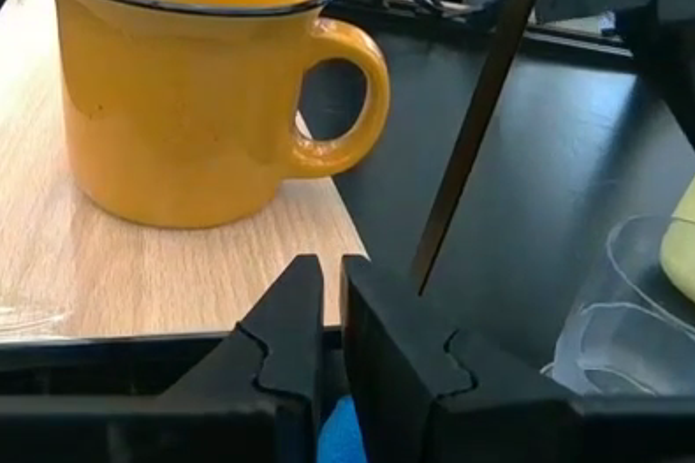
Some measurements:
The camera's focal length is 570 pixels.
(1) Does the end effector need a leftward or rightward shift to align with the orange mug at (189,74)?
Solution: left
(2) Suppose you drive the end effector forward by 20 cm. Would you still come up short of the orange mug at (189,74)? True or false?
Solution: false
